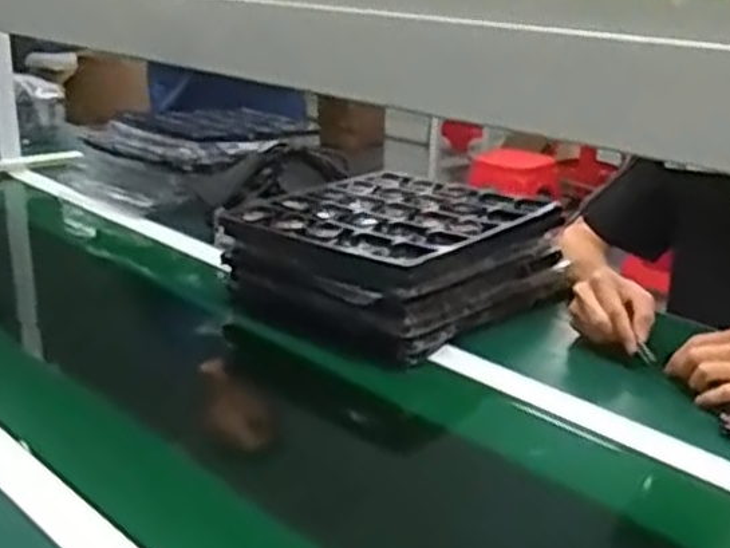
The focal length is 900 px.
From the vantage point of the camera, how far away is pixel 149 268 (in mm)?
1514

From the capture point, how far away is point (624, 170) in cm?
127.7

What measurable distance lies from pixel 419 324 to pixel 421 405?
92mm

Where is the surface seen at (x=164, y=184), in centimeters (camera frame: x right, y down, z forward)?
(-32.2, -14.4, 144.9)

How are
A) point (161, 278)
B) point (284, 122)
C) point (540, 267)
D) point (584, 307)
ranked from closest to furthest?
point (584, 307) → point (540, 267) → point (161, 278) → point (284, 122)

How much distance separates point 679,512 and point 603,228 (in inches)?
24.22

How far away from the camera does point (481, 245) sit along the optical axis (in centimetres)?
103.3

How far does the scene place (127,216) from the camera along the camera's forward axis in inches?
57.25

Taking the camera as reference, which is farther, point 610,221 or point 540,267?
point 610,221

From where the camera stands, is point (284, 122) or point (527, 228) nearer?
point (527, 228)

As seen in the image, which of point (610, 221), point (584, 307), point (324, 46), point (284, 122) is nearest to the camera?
point (584, 307)

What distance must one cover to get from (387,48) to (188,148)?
0.816 meters

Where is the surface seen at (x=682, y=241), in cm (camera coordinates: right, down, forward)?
(45.1, -4.6, 125.9)

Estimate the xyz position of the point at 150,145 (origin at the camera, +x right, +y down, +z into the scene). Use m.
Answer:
(-0.348, -0.209, 1.470)

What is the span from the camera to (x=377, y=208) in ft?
3.799

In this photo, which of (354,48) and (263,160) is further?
(354,48)

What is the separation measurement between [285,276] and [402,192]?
0.260m

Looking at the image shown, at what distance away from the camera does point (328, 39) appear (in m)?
2.037

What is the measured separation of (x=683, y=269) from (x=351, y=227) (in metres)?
0.515

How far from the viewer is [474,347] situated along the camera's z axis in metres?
1.028

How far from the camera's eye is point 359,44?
2087mm

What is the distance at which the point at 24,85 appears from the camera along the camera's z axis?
1.796 m

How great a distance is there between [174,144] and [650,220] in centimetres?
74.3
